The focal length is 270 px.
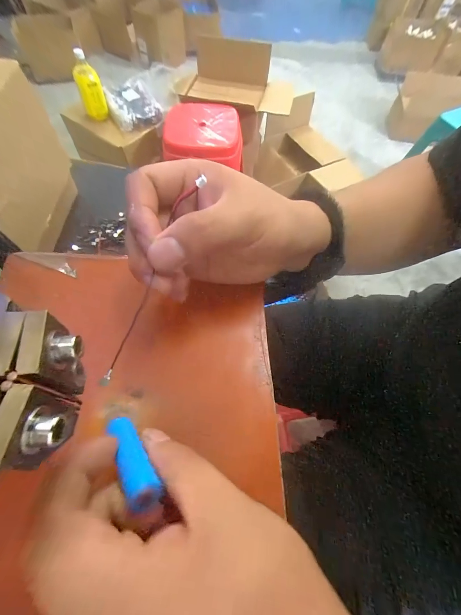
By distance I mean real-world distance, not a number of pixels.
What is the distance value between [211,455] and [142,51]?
8.168ft

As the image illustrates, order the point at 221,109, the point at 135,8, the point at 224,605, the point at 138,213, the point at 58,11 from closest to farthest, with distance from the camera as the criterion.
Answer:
the point at 224,605 → the point at 138,213 → the point at 221,109 → the point at 135,8 → the point at 58,11

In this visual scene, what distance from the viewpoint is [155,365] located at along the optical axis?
194mm

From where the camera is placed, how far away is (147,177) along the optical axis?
14.6 centimetres

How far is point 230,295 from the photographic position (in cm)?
21.7

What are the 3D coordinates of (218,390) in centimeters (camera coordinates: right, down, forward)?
(-0.9, 6.2, 20.3)

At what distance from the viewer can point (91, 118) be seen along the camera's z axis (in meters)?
1.035

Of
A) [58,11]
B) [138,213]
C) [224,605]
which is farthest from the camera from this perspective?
[58,11]

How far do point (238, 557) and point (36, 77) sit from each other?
8.824 ft

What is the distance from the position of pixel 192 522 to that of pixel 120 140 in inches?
47.94

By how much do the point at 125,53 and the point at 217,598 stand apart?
2707mm

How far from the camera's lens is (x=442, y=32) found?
1.693 meters

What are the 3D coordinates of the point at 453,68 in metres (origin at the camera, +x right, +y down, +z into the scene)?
(1.439, -1.540, 1.766)

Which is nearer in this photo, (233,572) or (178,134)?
(233,572)

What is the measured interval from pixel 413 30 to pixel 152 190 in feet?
8.903

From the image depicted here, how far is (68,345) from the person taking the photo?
3.56 inches

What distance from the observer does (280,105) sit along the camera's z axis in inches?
51.71

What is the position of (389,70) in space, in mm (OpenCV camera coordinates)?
(1051, -1565, 1809)

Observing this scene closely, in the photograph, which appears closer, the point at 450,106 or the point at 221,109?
the point at 221,109

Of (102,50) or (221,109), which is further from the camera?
(102,50)

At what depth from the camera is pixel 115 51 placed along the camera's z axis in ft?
6.252

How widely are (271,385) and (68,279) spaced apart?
17.5cm

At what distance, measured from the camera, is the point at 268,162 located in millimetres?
1448
